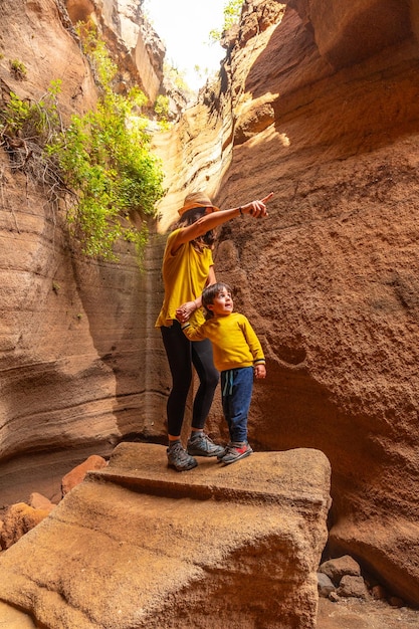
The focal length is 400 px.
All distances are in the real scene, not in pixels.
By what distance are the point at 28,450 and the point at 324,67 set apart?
4974 mm

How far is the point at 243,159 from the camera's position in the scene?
15.0 feet

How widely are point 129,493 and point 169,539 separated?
0.68 metres

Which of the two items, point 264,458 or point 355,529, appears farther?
point 355,529

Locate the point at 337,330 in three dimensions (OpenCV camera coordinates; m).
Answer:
(1.00, 0.12, 3.17)

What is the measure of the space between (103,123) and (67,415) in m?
3.86

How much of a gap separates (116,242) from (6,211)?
5.56ft

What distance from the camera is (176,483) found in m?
2.43

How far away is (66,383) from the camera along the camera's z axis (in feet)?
15.0

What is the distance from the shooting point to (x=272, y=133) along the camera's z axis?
14.4 ft

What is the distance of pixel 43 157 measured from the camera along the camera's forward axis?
14.6ft

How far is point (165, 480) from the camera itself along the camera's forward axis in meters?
2.50

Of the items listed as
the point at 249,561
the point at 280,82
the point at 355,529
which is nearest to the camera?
the point at 249,561

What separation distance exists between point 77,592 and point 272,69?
5.22 metres

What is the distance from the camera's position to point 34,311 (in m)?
4.12

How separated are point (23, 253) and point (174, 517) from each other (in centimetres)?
295

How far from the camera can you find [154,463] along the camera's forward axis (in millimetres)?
2863

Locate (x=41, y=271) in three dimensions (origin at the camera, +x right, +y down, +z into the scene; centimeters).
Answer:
(-173, -44, 418)

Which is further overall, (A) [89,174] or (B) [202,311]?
(A) [89,174]

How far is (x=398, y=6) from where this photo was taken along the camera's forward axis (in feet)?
10.7

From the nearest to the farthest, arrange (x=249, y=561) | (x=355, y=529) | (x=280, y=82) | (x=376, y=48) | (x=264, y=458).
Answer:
1. (x=249, y=561)
2. (x=264, y=458)
3. (x=355, y=529)
4. (x=376, y=48)
5. (x=280, y=82)

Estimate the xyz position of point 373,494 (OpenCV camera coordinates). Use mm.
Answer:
(1161, 1279, 2869)
